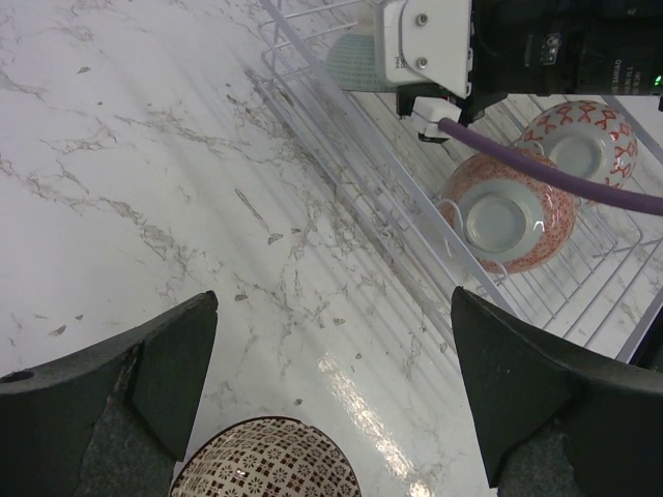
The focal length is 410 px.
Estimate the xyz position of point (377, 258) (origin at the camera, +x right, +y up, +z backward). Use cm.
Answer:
(3.8, -0.8, -38.8)

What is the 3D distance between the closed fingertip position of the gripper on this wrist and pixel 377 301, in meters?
0.226

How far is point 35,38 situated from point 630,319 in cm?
68.1

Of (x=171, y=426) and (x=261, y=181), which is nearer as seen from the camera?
(x=171, y=426)

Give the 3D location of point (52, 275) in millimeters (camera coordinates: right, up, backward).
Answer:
(-205, -19, -289)

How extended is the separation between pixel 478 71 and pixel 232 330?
10.02 inches

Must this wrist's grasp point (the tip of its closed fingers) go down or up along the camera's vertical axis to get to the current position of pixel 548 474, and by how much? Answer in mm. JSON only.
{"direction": "down", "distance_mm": 27}

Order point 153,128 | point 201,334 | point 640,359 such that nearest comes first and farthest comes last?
point 201,334 < point 153,128 < point 640,359

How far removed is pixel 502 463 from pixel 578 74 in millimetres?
219

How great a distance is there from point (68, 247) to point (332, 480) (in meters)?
0.251

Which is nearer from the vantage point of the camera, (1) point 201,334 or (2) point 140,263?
(1) point 201,334

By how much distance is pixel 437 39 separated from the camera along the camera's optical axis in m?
0.201

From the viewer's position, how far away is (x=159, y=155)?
35.2cm

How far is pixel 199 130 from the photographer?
0.375m

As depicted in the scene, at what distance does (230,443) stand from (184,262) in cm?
14.9

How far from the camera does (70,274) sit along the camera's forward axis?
0.963ft

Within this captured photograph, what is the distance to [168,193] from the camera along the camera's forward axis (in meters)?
0.342

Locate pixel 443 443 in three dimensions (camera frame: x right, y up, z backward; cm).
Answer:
(9.0, -16.4, -34.1)

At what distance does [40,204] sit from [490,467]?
1.127ft

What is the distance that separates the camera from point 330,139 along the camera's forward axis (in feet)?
1.391

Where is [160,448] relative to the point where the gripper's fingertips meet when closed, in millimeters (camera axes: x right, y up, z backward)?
(-43, -32, 48)

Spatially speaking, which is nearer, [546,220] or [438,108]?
[438,108]

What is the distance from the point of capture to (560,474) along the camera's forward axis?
78 millimetres

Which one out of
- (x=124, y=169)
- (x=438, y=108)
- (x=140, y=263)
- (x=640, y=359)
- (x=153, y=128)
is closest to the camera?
(x=438, y=108)

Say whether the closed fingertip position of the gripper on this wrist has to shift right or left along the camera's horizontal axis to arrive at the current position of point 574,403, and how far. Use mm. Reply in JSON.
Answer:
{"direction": "right", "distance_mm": 44}

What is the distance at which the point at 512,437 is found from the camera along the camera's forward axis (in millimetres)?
97

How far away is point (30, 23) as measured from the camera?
0.359 meters
